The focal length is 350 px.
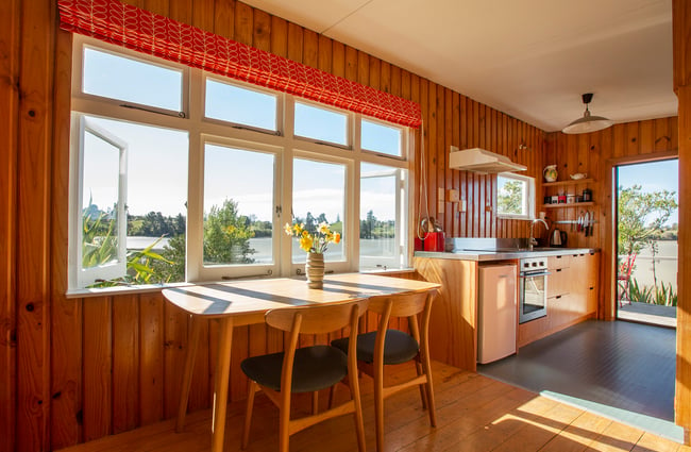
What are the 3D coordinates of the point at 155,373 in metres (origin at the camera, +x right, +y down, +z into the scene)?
(-1.06, 0.83, 1.98)

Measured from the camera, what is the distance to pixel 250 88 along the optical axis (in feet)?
7.96

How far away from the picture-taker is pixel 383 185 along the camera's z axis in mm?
3254

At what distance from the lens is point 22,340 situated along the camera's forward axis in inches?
64.6

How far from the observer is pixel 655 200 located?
4.48 meters

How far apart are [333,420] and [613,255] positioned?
14.8ft

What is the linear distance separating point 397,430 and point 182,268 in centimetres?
157

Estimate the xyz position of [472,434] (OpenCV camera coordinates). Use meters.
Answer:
(0.68, 1.12, 1.90)

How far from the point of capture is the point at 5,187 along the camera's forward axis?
63.1 inches

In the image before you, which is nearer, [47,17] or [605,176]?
[47,17]

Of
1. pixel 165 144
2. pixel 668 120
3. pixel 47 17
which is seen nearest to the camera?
pixel 47 17

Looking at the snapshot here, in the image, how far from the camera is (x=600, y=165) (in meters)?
4.74

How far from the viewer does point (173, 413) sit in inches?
80.0

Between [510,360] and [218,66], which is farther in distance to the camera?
[510,360]

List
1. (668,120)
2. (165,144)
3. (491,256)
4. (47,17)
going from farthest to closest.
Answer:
(668,120), (491,256), (165,144), (47,17)

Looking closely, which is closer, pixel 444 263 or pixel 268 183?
pixel 268 183

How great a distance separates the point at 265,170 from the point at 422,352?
1.59 meters

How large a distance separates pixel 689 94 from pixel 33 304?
345 cm

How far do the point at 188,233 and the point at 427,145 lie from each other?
7.59 ft

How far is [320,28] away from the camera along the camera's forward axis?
2596mm

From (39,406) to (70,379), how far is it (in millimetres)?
152

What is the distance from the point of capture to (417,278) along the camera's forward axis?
3242 mm

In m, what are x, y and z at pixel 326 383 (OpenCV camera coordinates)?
(-0.08, 0.70, 1.56)
